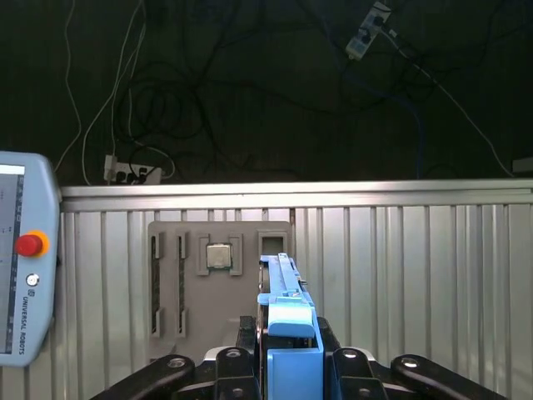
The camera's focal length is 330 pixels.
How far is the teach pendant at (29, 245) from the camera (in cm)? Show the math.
Actual span ~ 28.9 cm
Edges: (29, 153), (29, 363)
Span in pixels = 363 - 153 = 210 px
Depth = focal length * actual span / span in pixels = 330 * 28.9 / 210 = 45.4 cm
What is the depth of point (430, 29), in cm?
129.6
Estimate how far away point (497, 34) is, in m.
1.301
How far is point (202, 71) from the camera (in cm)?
130.0
